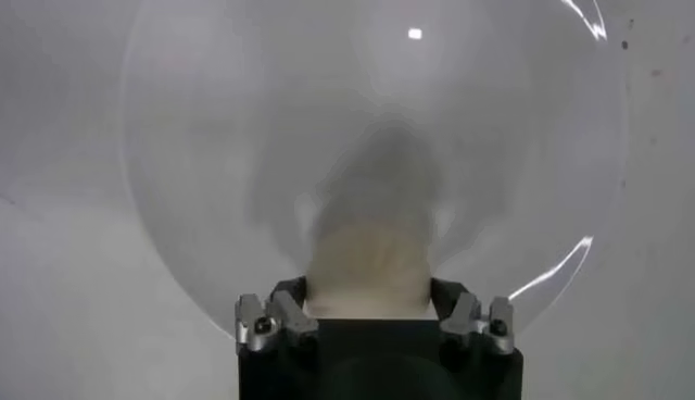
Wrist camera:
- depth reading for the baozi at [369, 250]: 24 centimeters
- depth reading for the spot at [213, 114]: 23 centimeters
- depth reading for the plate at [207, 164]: 23 centimeters
